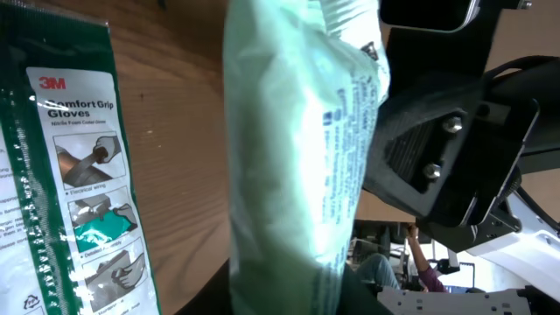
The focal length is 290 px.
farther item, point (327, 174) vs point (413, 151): point (413, 151)
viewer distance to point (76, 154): 0.208 m
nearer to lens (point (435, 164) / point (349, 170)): point (349, 170)
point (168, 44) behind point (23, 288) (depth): 0.125 m
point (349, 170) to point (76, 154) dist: 0.221 m
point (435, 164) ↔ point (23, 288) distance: 0.251 m
